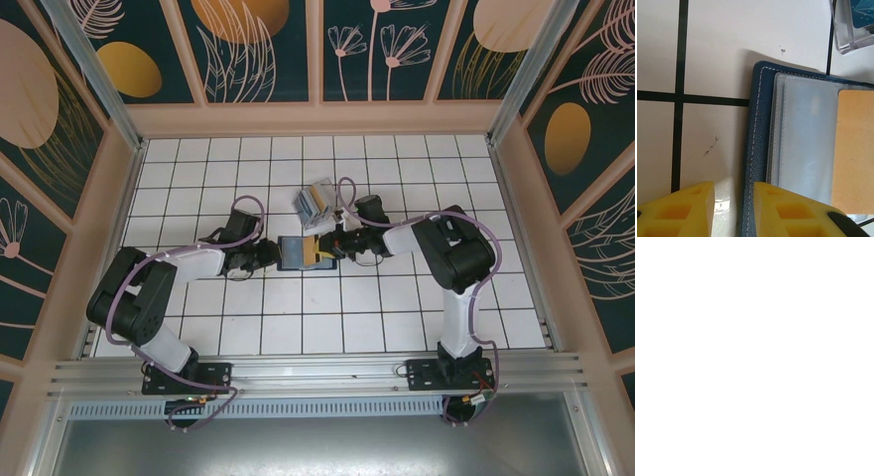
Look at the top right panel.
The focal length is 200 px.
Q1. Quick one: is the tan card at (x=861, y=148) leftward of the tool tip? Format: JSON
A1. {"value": false}

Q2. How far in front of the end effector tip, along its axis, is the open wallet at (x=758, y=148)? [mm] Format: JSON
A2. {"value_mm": 16}

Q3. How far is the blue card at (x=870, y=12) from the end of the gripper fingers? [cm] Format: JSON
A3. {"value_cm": 13.4}

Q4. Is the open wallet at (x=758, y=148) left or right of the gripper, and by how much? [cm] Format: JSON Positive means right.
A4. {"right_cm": 1.2}

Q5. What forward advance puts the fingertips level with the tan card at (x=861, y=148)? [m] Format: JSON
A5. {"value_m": 0.041}

